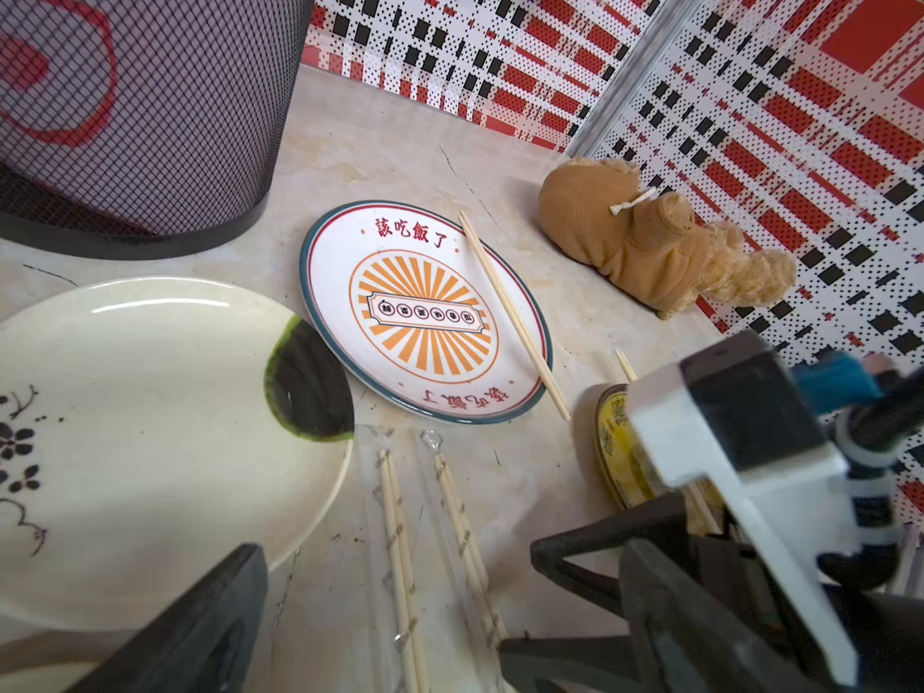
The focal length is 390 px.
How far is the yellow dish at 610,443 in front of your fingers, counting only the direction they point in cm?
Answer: 17.9
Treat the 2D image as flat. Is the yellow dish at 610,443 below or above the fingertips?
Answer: above
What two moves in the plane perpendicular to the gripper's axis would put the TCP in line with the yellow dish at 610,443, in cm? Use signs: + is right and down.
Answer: (13.4, 11.8)
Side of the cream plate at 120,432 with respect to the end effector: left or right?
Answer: left
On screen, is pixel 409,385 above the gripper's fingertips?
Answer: yes
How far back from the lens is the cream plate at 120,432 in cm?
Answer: 16.7
